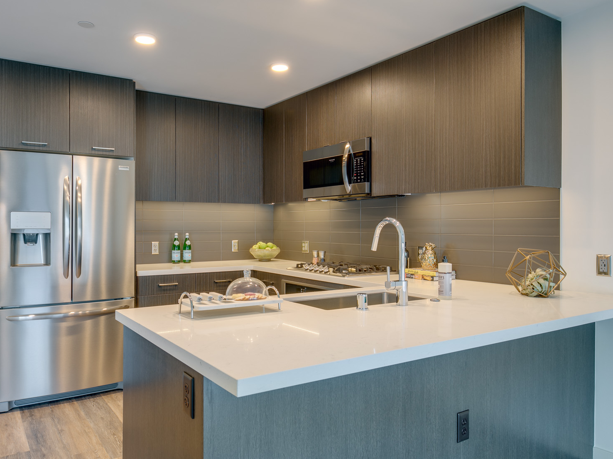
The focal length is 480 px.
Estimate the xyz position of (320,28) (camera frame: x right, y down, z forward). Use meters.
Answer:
(0.07, -1.11, 2.61)

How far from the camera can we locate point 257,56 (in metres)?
3.01

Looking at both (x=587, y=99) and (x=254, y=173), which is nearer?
(x=587, y=99)

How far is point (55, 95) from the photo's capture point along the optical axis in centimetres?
309

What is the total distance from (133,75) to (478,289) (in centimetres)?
269

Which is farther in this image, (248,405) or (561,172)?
(561,172)

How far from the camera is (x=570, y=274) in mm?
2577

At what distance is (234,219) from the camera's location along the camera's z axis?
456cm

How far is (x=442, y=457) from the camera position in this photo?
1763mm

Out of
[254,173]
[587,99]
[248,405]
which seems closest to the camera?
[248,405]

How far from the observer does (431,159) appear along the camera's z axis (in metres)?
2.83

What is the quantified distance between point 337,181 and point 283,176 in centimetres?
79

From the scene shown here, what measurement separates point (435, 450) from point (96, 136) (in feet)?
9.35

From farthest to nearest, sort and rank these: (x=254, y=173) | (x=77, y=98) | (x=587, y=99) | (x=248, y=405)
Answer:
(x=254, y=173) → (x=77, y=98) → (x=587, y=99) → (x=248, y=405)

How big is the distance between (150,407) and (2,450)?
1456mm

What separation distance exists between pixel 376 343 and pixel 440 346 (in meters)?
0.20

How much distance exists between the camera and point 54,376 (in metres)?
3.07

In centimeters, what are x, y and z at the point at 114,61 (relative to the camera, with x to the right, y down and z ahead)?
(-127, -111, 303)

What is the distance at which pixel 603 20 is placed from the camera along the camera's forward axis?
2448 millimetres

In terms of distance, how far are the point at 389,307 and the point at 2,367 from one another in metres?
2.51

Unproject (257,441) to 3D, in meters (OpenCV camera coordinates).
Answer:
(-0.14, 0.59, 1.33)

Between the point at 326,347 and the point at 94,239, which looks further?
the point at 94,239

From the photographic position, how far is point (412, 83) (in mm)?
2932
